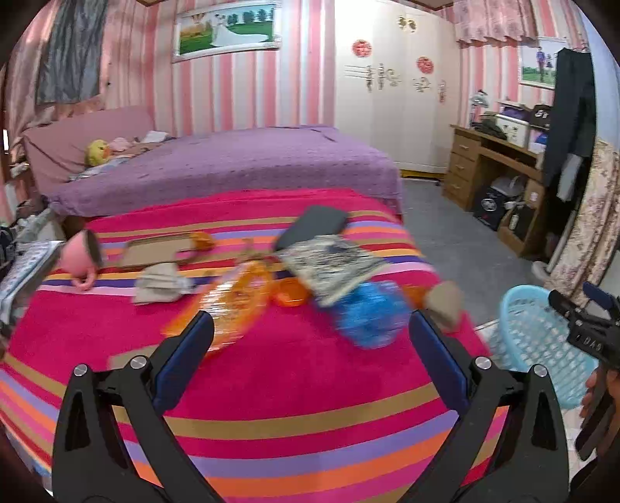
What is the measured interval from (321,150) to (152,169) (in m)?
0.892

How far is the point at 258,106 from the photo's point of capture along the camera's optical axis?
8.053 ft

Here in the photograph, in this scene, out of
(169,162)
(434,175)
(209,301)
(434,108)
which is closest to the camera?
(209,301)

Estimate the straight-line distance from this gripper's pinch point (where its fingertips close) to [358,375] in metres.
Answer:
0.114

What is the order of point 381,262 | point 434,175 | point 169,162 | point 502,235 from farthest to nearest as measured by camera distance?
point 434,175
point 502,235
point 169,162
point 381,262

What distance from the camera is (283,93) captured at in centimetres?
241.4

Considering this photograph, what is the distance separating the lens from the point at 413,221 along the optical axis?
158.4 centimetres

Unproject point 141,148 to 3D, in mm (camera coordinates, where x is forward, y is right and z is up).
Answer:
(1642, -1527, 888)

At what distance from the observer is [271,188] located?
3.361 ft

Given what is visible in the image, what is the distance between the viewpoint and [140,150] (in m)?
1.590

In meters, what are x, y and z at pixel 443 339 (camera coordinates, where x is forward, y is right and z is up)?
(0.078, 0.052, -0.037)

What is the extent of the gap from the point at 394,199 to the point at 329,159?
36.7 cm

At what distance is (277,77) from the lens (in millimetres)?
2284

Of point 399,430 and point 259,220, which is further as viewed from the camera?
point 259,220

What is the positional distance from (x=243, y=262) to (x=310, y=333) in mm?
117

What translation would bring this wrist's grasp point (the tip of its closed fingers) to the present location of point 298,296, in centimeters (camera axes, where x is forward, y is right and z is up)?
(14.1, -1.3, -2.4)

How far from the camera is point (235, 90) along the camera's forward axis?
7.552ft

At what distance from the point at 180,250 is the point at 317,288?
24.7cm

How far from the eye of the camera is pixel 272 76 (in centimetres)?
227.0

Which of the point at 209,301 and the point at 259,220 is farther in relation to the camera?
the point at 259,220

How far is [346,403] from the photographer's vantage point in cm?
17.0

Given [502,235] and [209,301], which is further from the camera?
[502,235]

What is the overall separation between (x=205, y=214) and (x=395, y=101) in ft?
7.981

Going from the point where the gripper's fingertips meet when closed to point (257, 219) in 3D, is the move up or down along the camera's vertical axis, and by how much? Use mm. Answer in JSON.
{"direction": "up", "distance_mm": 84}

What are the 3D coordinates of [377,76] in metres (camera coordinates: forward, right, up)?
(1.897, 0.679, 1.709)

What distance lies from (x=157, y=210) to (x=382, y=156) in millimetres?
1000

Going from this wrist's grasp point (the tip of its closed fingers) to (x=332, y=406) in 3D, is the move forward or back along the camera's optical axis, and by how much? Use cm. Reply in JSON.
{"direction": "forward", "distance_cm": 3.8}
